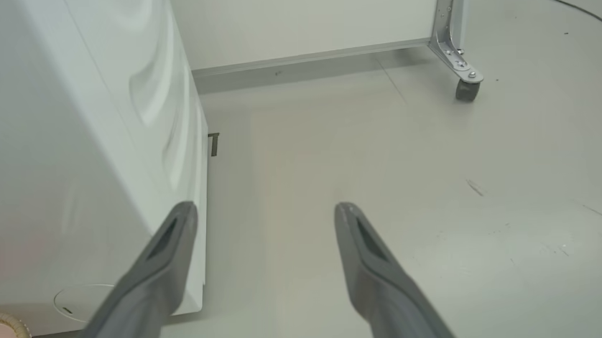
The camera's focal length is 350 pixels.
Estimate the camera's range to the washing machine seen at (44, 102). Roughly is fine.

20 cm

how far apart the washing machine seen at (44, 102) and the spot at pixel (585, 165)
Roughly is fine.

77 cm

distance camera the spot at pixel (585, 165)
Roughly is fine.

64 cm

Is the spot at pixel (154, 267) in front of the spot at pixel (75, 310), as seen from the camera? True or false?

True

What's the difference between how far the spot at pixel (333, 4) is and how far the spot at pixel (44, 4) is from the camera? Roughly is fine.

57 cm

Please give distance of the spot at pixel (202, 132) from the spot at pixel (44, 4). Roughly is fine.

47 cm

